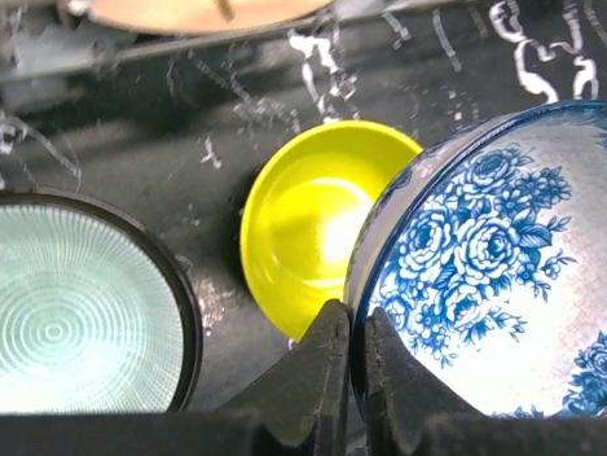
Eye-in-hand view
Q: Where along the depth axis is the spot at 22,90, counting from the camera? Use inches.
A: 10.6
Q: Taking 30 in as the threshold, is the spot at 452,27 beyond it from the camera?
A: nope
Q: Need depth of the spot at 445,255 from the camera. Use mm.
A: 190
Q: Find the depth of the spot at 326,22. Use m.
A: 0.313
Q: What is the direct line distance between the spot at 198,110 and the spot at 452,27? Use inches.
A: 6.4
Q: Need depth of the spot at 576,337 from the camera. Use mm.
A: 187
